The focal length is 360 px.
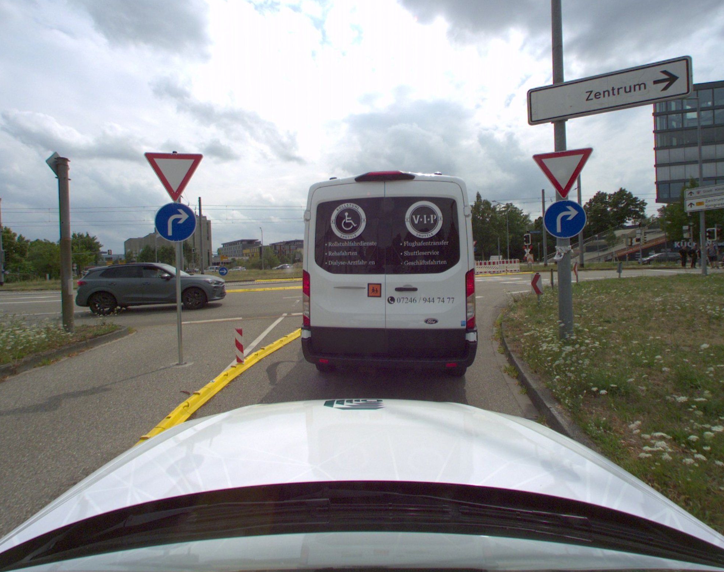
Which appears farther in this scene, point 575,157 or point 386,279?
point 575,157

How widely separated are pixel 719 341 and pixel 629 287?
9755mm

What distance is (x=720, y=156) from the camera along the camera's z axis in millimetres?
60616

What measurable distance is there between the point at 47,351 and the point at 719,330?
1114 centimetres

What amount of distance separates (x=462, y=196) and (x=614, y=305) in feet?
26.1

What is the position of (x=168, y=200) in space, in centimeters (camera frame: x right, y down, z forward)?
(-313, -136, 559)

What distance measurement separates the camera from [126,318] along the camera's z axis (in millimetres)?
10458

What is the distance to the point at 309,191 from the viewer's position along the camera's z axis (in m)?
4.08

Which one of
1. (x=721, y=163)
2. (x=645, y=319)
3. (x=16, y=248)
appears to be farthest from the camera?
(x=721, y=163)

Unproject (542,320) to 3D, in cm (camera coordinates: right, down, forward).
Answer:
(340, 63, 698)

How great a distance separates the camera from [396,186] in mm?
3942

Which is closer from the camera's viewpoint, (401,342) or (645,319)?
(401,342)

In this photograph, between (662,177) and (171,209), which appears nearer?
(171,209)

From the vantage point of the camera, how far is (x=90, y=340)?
21.8ft

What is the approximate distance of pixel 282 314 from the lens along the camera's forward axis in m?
10.4

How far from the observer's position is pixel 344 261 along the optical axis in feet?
13.5

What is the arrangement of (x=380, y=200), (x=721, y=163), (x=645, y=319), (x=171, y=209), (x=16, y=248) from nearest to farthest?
1. (x=380, y=200)
2. (x=171, y=209)
3. (x=645, y=319)
4. (x=16, y=248)
5. (x=721, y=163)

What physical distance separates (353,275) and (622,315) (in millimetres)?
6370

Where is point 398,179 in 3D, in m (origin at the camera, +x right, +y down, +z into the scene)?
(0.39, -1.18, 3.94)

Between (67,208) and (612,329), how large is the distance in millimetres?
10917

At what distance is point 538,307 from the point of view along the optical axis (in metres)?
8.87

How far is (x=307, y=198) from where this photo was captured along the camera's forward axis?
13.3ft

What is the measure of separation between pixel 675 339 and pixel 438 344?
440cm
